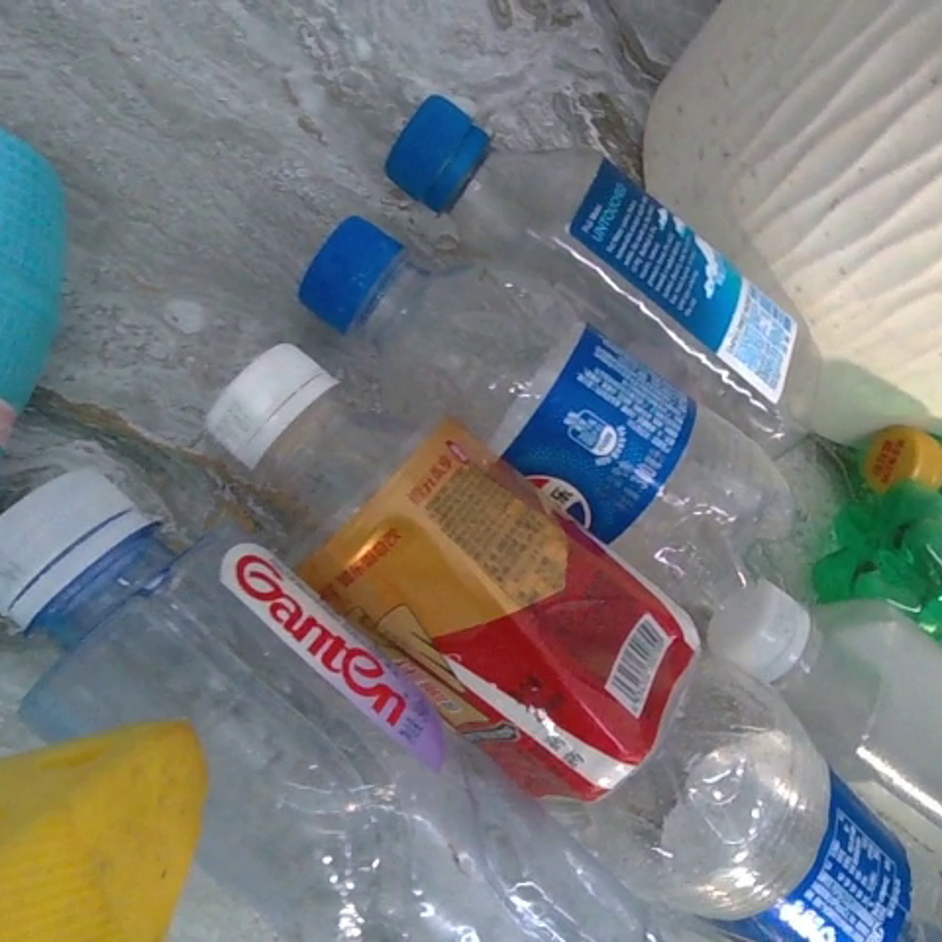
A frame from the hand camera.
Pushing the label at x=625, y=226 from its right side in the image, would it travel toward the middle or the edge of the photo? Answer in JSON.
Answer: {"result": "the middle"}
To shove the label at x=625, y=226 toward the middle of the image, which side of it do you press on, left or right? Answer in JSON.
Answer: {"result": "right"}
